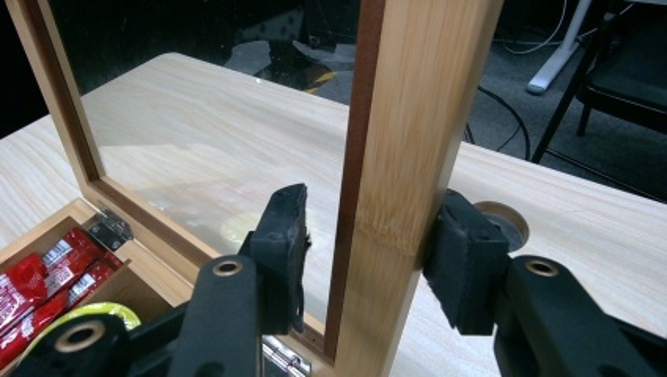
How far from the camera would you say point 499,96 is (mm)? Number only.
1450
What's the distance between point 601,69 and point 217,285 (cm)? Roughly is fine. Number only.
100
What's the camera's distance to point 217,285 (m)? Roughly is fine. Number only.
0.06
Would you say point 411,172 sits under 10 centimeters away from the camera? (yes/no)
yes
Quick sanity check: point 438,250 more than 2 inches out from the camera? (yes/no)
yes
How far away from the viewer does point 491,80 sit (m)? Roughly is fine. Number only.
1.54
